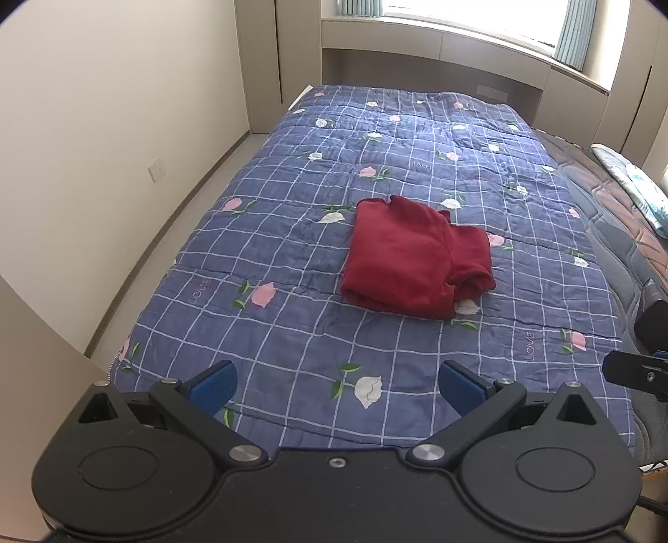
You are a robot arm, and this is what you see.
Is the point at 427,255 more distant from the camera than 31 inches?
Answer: No
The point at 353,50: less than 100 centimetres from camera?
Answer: No
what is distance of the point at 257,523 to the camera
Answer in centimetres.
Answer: Close to 4.1 centimetres.
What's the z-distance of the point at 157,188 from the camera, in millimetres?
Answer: About 1331 millimetres.
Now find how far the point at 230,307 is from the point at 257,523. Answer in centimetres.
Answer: ~52.8 centimetres
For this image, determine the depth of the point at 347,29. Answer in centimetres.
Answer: 137.6 centimetres, roughly.
